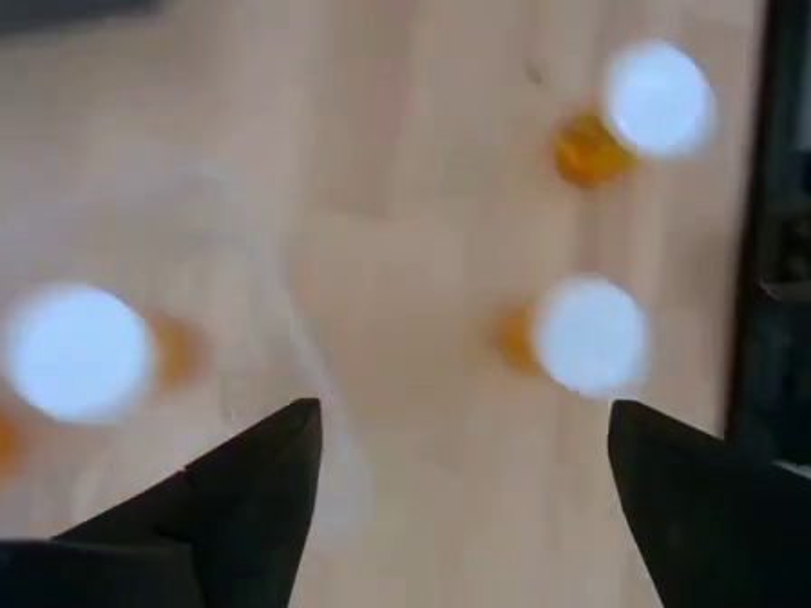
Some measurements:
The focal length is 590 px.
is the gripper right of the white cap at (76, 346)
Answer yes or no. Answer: Yes.
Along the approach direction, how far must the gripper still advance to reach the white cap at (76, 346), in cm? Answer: The white cap at (76, 346) is 9.0 cm ahead.
